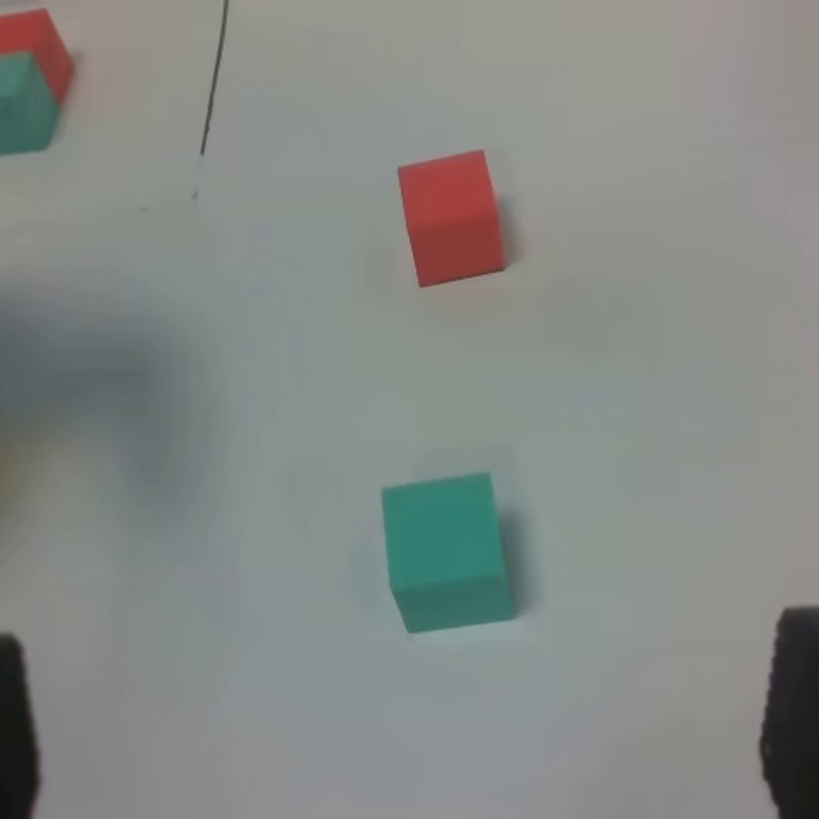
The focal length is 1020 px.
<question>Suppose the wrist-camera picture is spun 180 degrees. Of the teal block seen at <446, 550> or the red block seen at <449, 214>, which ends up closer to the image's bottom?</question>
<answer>the red block</answer>
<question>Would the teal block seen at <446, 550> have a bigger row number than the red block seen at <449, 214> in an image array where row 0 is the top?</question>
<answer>yes</answer>
